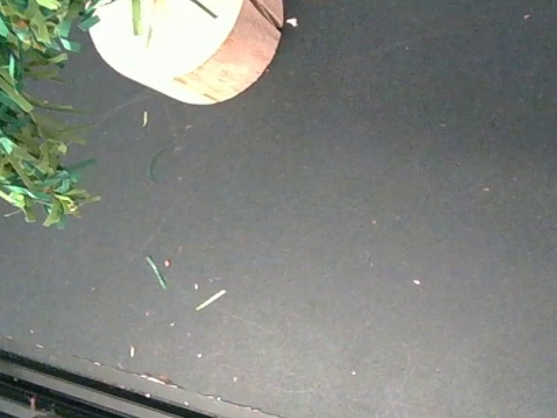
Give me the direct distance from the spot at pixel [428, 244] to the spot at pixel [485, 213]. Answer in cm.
3.3 cm
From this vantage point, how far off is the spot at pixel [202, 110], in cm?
32.7 cm
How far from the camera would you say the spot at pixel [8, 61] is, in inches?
5.3 in
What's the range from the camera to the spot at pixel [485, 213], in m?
0.265 m
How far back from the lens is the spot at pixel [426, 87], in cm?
28.0 cm
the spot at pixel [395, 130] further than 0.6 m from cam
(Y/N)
N
